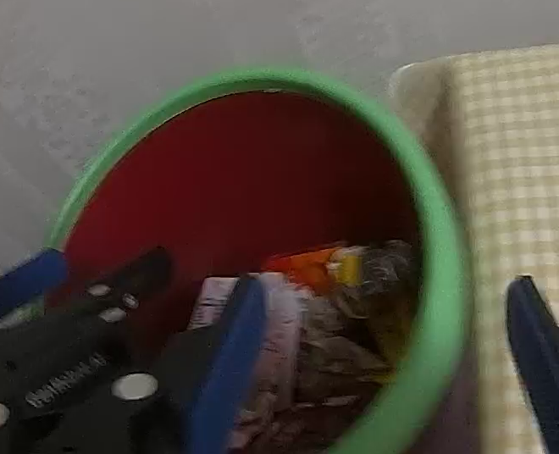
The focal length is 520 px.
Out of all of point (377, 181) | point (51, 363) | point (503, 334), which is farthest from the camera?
point (377, 181)

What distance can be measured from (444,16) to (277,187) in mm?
233

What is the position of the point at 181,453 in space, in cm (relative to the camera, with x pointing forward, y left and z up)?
(7.6, 1.6, -3.5)

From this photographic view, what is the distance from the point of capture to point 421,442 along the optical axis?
0.207m

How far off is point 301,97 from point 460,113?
0.089 meters

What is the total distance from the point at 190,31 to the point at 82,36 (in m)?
0.091

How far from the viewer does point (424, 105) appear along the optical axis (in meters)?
0.319

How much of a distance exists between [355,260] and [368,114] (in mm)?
126

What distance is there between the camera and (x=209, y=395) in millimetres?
86

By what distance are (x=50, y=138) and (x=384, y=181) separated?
0.336 m

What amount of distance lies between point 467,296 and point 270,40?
0.292 meters

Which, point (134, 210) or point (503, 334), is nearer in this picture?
point (503, 334)

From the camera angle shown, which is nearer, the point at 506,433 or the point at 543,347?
the point at 543,347

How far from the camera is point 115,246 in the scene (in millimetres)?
346

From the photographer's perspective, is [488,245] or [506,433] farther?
[488,245]

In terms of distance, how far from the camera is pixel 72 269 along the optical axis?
0.319 m

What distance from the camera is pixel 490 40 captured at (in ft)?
1.517

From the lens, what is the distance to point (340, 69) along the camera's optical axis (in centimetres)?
46.1

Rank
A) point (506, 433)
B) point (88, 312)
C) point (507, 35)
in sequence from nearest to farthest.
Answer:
point (88, 312) → point (506, 433) → point (507, 35)

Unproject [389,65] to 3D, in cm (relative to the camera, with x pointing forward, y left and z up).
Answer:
(46.9, -10.2, 15.2)

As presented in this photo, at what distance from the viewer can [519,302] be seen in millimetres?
100

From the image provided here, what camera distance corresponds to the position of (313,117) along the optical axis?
0.292 meters

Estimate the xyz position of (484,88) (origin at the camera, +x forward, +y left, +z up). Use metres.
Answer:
(0.269, -0.114, 0.077)
